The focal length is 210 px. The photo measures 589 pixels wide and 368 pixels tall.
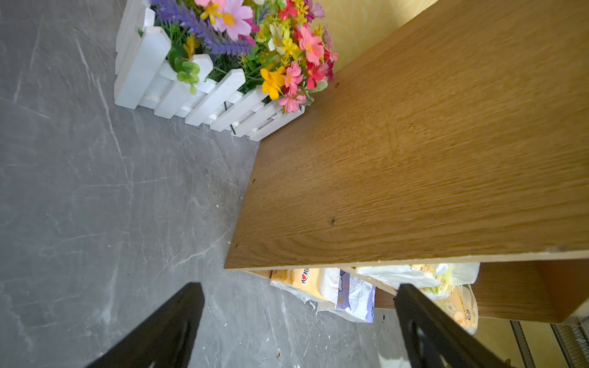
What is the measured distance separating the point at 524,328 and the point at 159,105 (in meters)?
1.07

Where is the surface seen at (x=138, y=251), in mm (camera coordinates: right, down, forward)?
(-159, 69, 208)

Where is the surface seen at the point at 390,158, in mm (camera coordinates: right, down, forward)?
(81, -16, 177)

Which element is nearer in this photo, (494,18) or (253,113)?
(494,18)

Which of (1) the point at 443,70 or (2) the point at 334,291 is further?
(2) the point at 334,291

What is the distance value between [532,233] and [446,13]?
0.22 meters

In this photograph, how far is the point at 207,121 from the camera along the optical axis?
29.8 centimetres

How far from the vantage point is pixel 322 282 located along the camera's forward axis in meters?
0.29

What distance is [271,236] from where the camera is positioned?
23.5cm

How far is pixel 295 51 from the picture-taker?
0.21 m

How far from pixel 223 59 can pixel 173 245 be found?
0.20 m

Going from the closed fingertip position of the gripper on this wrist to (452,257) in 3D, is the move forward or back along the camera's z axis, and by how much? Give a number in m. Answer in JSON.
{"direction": "forward", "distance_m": 0.023}

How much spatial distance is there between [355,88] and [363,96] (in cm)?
2.3

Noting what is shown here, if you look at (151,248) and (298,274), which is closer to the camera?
(151,248)

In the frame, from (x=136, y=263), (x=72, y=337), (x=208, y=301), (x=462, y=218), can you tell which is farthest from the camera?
(x=208, y=301)

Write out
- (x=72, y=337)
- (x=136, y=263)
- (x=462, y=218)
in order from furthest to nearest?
(x=136, y=263)
(x=72, y=337)
(x=462, y=218)

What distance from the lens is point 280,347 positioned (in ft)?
0.99

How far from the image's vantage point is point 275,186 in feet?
0.90

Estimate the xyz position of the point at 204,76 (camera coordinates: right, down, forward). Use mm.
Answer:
(-90, -94, 202)

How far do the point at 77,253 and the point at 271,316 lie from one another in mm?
238

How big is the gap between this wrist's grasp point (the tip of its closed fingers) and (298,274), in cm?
19.1

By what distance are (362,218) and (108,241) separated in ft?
0.77

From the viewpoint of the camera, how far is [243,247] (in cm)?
26.1

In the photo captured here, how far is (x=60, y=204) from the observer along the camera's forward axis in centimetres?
17.7

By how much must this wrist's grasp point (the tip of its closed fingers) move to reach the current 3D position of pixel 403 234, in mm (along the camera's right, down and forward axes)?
(74, -14, 46)

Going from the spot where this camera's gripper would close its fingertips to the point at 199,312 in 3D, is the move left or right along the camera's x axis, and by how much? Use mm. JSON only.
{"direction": "left", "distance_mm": 45}

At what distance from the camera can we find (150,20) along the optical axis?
159 mm
